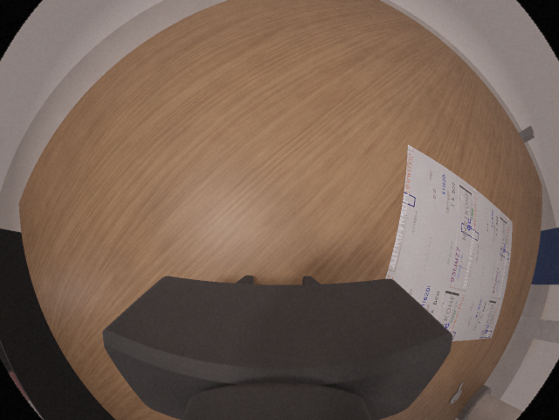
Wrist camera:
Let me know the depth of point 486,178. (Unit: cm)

Roughly 18.6 cm from the viewpoint.

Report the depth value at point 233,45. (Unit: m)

I'd say 0.211 m.

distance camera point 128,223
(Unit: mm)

I'd estimate 161 mm.

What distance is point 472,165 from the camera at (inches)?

7.4 in, roughly.

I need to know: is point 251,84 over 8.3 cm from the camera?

Yep

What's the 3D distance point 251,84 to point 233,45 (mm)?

Around 103 mm.

